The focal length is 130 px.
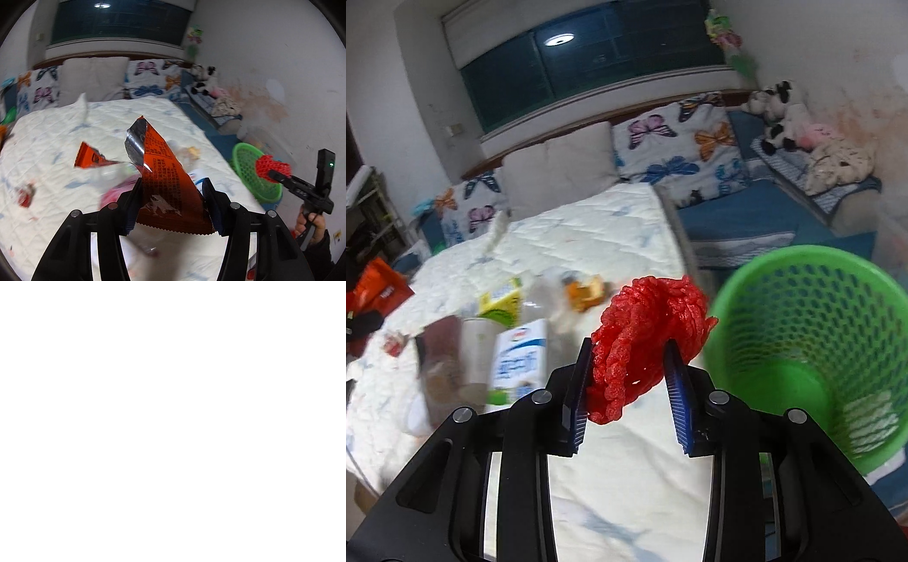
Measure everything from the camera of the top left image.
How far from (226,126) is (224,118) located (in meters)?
0.069

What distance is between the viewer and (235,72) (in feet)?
3.509

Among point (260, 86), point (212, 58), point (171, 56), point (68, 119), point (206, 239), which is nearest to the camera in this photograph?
point (206, 239)

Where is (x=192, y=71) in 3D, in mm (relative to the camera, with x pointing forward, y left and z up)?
(1290, -226, 836)

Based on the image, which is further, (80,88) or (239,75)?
(239,75)

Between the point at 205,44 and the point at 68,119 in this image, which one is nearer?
the point at 68,119

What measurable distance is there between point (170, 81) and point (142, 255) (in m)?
1.276

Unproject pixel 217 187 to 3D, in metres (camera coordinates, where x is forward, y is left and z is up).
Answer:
(0.312, -0.112, -0.103)

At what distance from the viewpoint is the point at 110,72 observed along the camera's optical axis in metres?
0.872

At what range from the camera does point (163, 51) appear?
63.75 inches

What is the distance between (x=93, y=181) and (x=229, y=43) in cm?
162.3

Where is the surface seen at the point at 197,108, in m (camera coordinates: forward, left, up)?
(1.363, -0.266, 0.409)

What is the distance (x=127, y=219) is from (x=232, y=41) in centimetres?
161.2

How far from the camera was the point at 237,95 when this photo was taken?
112.5 centimetres

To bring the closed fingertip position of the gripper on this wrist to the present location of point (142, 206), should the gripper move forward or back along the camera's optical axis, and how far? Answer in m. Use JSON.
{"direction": "back", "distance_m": 0.034}

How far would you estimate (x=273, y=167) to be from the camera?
0.227 m

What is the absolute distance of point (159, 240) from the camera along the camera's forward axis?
0.193 m

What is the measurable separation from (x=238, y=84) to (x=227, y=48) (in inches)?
17.77

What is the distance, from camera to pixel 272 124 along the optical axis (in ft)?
2.819

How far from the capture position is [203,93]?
1.266 metres

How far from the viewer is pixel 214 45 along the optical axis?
1193 mm

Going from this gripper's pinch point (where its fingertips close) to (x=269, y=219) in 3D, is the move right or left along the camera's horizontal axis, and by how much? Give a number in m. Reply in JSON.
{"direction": "right", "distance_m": 0.056}

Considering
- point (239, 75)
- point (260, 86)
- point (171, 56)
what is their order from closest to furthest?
point (260, 86) → point (239, 75) → point (171, 56)

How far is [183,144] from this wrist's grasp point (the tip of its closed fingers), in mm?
278

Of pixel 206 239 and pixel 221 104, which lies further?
pixel 221 104

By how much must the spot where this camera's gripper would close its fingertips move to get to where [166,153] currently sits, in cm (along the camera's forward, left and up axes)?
(-1.4, 0.5, 2.9)

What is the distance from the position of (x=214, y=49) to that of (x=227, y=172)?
1.527 meters
